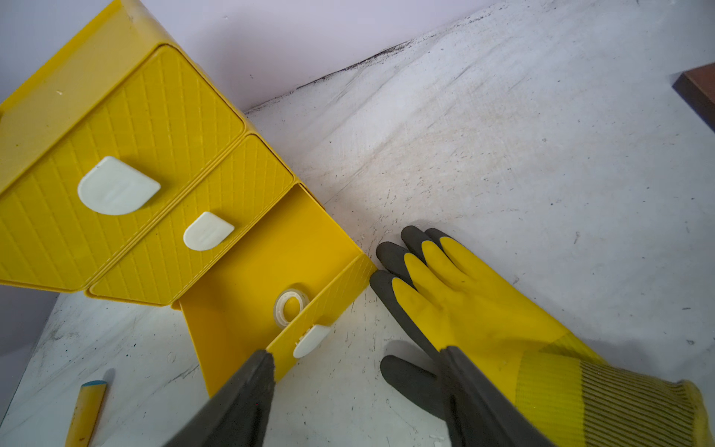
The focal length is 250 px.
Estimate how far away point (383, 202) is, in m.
0.32
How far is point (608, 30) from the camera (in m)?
0.30
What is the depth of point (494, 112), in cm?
31.1
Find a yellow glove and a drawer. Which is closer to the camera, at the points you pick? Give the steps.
Yellow glove: at (465, 309), depth ≈ 21.3 cm
Drawer: at (247, 183), depth ≈ 23.7 cm
Compare the depths: 21.3 < 23.7
Answer: yellow glove
